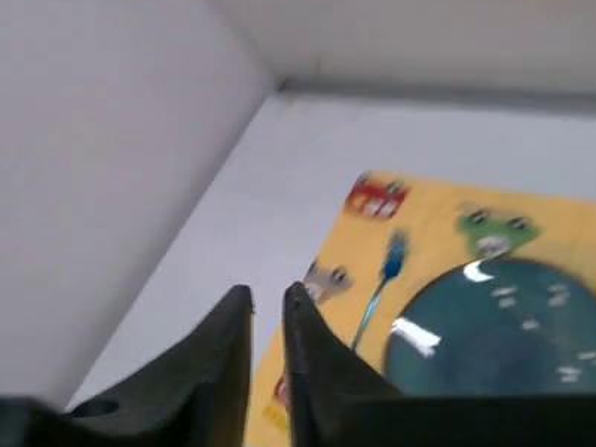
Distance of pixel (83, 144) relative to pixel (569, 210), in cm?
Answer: It's about 60.7 cm.
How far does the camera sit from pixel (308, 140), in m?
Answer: About 0.868 m.
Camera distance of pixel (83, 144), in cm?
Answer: I'd estimate 79.3 cm.
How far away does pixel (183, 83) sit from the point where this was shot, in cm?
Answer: Approximately 88.6 cm.
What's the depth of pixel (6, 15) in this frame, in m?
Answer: Roughly 0.694 m.
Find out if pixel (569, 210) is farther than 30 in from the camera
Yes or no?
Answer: no
